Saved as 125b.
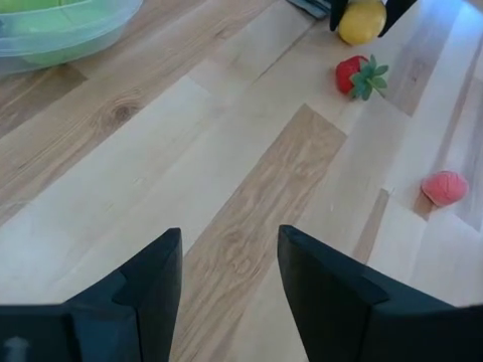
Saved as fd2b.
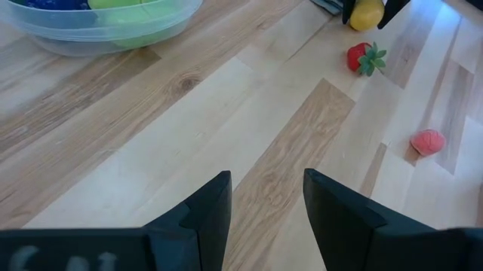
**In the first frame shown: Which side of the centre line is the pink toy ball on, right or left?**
right

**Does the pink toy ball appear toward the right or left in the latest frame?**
right

